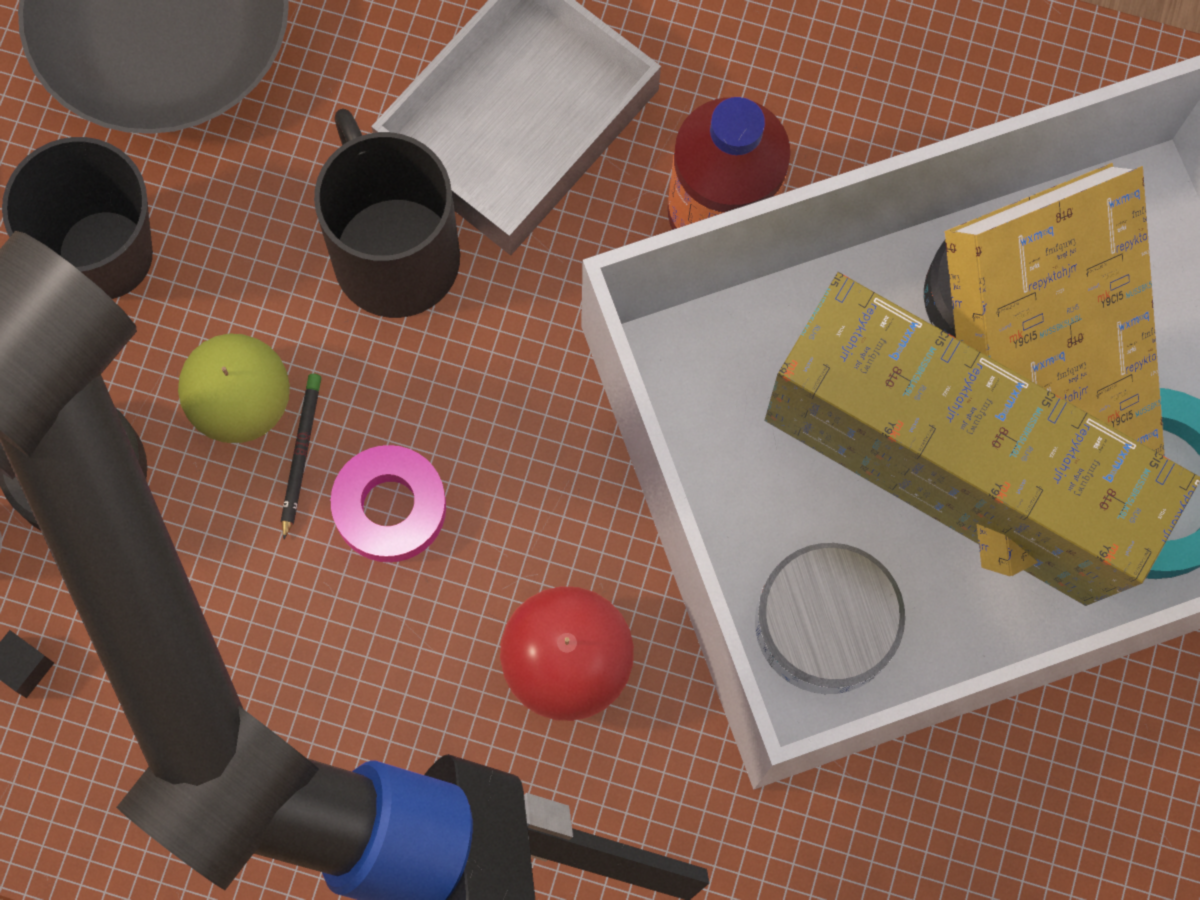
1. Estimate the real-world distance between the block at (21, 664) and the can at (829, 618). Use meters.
~0.47 m
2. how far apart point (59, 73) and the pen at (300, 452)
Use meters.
~0.29 m
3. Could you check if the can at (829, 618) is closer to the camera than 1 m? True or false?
False
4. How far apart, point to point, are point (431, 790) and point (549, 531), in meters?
~0.30 m
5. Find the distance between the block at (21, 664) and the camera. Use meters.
~1.25 m
